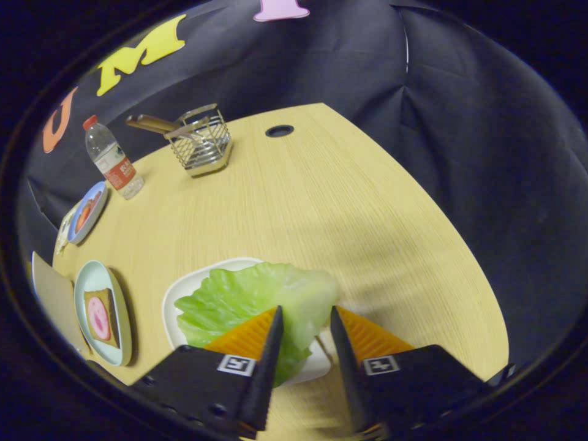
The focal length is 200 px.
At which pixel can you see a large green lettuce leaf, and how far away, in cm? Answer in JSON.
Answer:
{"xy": [245, 299], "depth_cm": 14.4}

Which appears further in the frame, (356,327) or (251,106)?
(251,106)

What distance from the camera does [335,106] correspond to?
0.563 metres

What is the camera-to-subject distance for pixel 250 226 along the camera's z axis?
0.706ft

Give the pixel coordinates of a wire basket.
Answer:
(201,146)

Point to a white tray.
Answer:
[177,294]

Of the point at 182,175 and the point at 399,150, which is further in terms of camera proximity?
the point at 399,150

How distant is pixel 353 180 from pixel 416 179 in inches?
22.45

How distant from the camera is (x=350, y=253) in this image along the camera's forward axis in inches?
6.91

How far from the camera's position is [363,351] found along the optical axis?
7.1 cm

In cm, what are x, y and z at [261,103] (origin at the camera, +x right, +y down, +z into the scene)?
(-11.5, -42.9, 52.1)

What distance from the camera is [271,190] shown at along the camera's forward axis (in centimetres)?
24.6

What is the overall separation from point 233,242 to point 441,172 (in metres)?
0.662

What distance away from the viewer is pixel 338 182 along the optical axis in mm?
235

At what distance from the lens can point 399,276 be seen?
0.496 feet

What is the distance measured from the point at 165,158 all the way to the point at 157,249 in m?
0.302

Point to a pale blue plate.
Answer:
[92,278]

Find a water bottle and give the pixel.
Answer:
(113,162)

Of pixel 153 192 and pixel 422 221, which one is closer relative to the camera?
pixel 422 221

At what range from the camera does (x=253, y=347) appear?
79mm

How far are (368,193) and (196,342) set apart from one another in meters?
0.250

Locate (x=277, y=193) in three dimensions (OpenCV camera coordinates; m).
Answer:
(-0.021, -0.038, 0.242)
